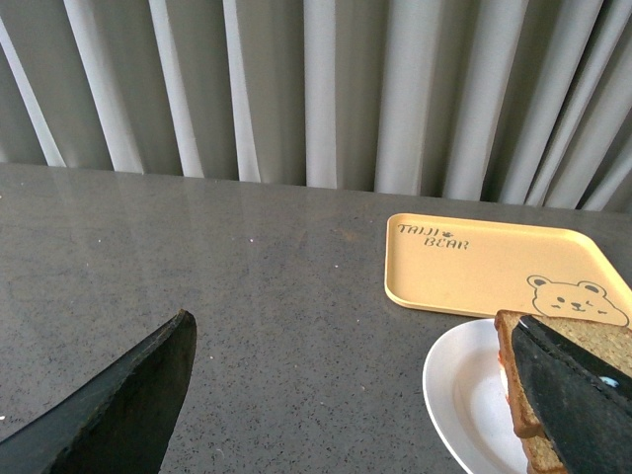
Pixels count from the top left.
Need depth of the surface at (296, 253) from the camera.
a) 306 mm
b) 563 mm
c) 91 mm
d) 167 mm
b
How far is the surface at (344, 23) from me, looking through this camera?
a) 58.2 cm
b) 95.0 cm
a
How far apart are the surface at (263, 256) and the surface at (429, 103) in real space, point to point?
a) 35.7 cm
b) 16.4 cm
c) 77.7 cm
a
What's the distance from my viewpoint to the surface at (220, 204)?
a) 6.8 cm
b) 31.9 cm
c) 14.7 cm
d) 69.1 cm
d
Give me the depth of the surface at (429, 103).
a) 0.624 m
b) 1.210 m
a
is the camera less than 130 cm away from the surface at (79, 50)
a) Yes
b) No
a
